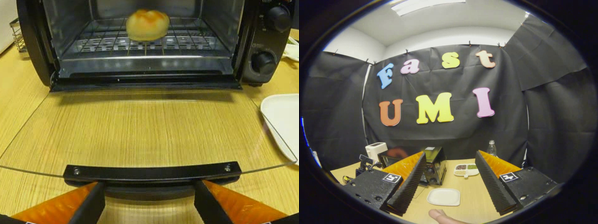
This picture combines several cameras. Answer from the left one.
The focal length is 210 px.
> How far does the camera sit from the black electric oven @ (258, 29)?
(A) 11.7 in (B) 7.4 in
B
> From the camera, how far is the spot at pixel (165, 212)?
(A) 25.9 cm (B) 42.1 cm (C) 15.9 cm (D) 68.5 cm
C
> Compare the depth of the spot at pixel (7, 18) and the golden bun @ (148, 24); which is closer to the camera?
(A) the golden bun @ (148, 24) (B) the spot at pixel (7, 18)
A
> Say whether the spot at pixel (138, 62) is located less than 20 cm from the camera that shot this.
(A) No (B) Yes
A
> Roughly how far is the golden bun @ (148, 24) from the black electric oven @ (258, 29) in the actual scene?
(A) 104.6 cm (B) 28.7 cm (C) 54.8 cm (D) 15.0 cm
D
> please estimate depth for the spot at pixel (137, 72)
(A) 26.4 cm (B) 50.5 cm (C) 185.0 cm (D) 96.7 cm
A
